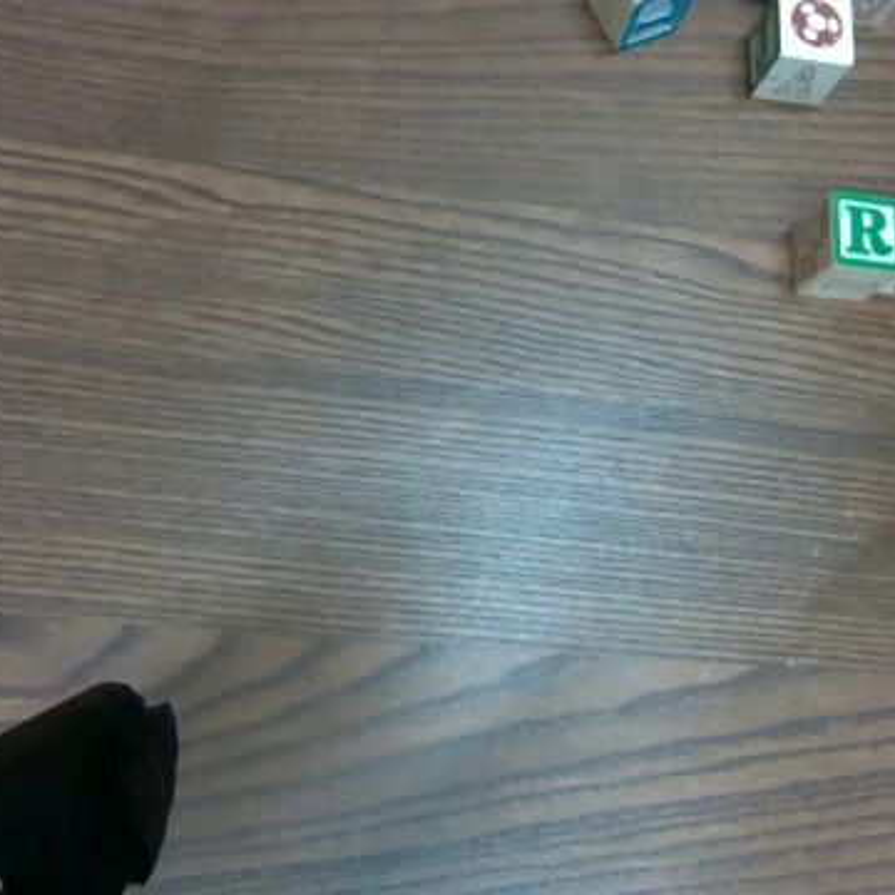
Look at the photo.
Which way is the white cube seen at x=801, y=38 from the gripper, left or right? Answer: Right
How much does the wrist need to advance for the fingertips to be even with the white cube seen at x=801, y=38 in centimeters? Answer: 27.3 cm
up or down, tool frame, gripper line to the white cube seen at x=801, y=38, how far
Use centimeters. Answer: Up by 7.8 cm
